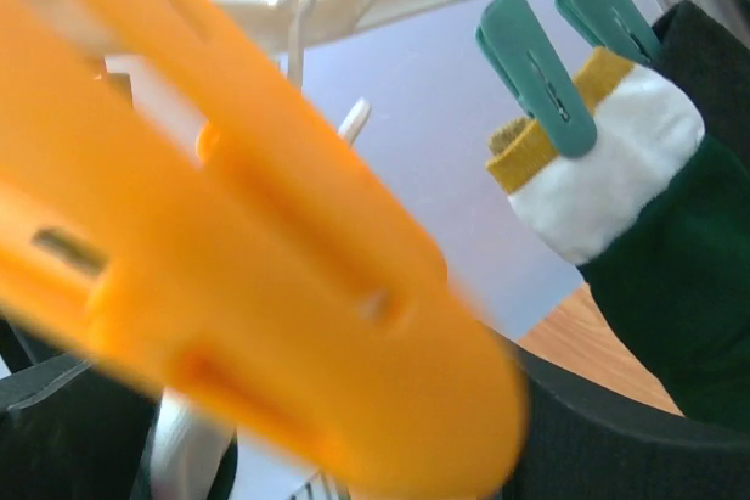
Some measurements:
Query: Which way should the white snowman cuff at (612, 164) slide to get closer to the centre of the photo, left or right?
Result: left
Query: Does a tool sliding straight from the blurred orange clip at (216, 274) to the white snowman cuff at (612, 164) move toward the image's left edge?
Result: no
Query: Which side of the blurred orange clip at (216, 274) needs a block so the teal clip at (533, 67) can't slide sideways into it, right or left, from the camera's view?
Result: right
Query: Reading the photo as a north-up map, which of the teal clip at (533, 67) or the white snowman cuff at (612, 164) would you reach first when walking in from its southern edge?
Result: the white snowman cuff
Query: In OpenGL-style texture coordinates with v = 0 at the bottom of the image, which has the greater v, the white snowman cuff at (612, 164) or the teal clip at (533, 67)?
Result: the teal clip
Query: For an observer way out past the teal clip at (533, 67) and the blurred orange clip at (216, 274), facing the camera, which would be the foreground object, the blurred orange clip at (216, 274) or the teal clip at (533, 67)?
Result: the teal clip
